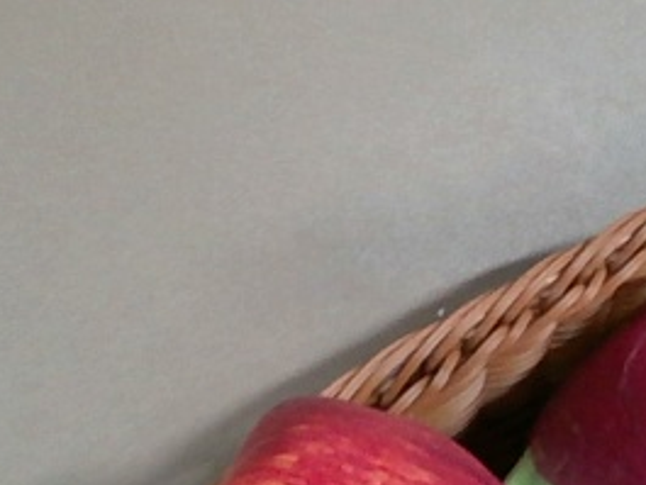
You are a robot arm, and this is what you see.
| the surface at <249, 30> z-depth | 305 millimeters |
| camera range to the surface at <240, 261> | 295 millimeters |
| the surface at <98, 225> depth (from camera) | 289 millimeters |
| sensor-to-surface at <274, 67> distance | 305 millimeters |
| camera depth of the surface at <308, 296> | 298 millimeters |
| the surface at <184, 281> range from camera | 291 millimeters |
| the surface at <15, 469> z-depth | 276 millimeters |
